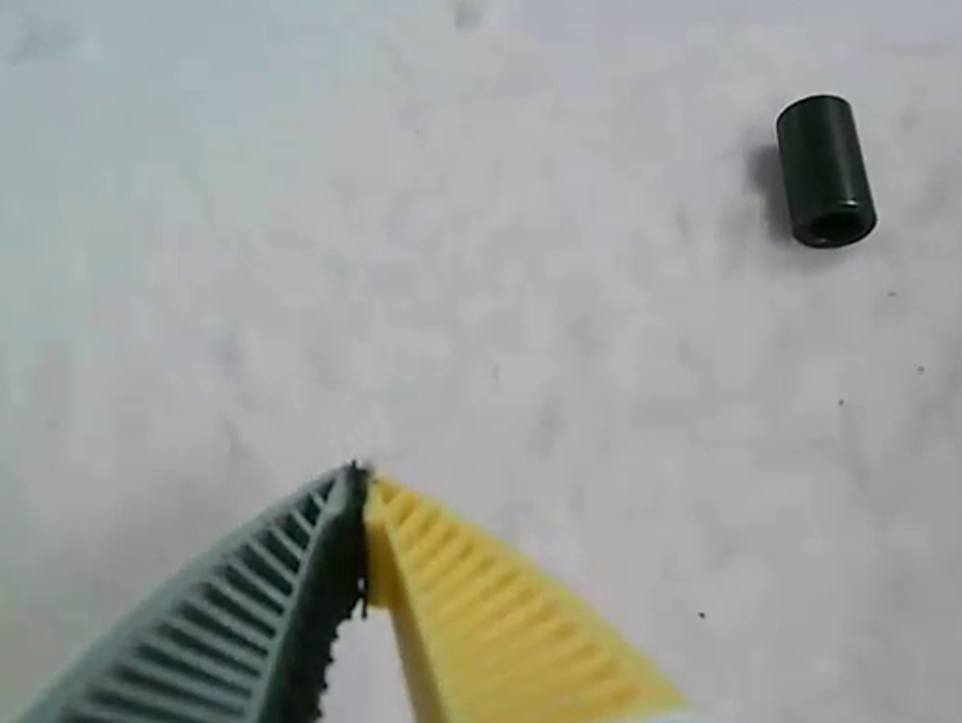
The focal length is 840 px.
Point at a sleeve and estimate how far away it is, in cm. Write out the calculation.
Pixel: (828, 173)
Opposite edges: (806, 99), (839, 247)
Apparent span = √((839 − 806)² + (247 − 99)²) = 152 px
True span ≈ 3.8 cm
Distance from the camera = focal length × true span / apparent span = 840 × 3.8 / 152 = 21.0 cm
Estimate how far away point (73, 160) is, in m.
0.253
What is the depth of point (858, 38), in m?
0.238
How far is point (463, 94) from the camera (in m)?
0.247
